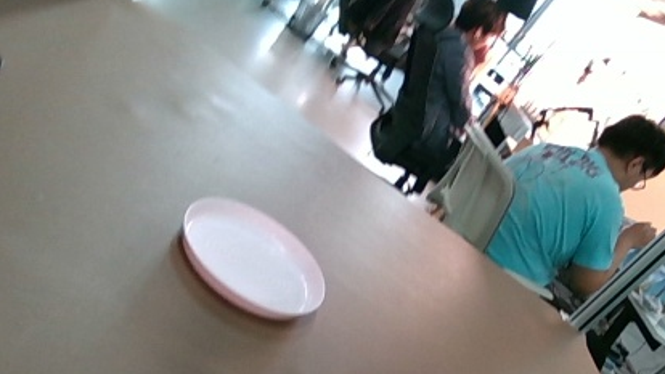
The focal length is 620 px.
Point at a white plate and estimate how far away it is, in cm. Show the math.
Pixel: (244, 256)
Edges: (184, 221), (322, 300)
Apparent size = √((322 − 184)² + (300 − 221)²) = 159 px
Real size ≈ 18.6 cm
Depth = focal length × real size ÷ apparent size = 620 × 18.6 ÷ 159 = 72.5 cm
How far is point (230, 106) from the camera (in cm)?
110.3
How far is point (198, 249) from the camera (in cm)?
68.5
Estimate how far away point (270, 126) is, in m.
1.157
